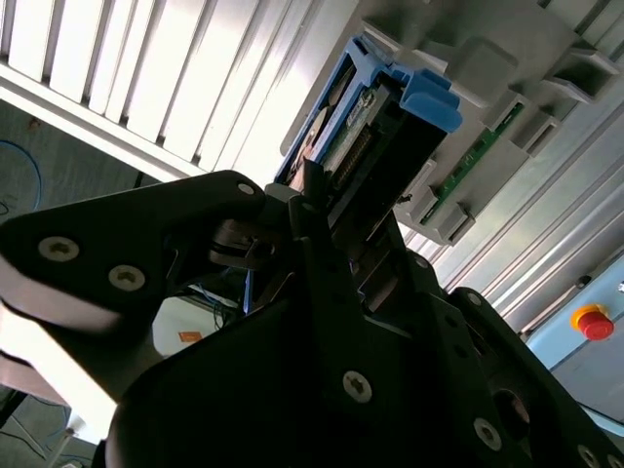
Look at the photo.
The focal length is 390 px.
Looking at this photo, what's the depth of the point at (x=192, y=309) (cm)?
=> I'd say 141.8 cm.
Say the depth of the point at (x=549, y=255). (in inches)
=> Estimated at 16.3 in.
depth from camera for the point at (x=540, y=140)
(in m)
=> 0.329 m from the camera.
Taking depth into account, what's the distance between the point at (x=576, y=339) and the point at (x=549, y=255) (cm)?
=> Roughly 9.8 cm in a straight line.
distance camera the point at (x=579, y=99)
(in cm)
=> Roughly 30.8 cm from the viewpoint.
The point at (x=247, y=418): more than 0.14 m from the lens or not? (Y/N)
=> N
